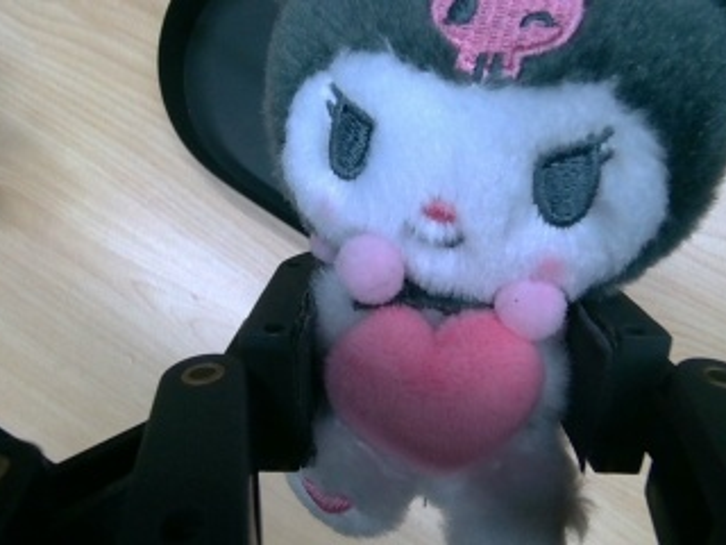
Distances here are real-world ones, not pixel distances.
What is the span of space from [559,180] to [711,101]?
0.02 meters

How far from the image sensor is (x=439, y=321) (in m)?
0.08

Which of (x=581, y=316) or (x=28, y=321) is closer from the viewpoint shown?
(x=581, y=316)

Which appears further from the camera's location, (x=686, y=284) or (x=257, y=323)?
(x=686, y=284)

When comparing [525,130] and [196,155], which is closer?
[525,130]

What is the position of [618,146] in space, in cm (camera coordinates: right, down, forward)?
(3.5, -1.7, 6.4)

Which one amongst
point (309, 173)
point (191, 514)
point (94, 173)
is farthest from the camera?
point (94, 173)

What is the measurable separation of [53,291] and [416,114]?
13.82 inches

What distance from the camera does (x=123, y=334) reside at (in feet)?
1.11

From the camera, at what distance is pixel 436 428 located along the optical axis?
7.5 centimetres

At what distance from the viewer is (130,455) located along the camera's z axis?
2.70 inches

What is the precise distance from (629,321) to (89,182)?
34.7cm

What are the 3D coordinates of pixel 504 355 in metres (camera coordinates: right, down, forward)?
(0.022, 0.013, 0.075)

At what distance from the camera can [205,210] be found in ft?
1.06

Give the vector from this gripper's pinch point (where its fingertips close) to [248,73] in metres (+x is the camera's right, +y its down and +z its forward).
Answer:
(-0.086, -0.130, 0.198)

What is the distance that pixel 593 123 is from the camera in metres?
0.06

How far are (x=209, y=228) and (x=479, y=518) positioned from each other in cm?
28.1

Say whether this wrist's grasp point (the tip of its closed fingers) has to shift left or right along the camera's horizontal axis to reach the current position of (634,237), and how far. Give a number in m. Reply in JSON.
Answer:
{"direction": "right", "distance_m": 0.024}

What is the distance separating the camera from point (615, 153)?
0.07 meters

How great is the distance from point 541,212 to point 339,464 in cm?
5.3

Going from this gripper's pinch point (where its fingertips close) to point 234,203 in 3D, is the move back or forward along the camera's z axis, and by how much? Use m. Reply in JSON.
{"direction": "forward", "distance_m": 0.209}

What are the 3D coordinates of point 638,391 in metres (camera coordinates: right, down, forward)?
(0.042, 0.018, 0.072)

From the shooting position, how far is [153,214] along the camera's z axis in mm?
329

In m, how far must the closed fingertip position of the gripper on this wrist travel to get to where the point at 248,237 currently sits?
0.23

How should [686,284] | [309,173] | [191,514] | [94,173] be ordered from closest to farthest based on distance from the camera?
1. [191,514]
2. [309,173]
3. [686,284]
4. [94,173]

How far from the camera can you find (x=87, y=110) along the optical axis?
0.33 metres

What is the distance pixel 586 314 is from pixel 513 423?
2.2 centimetres
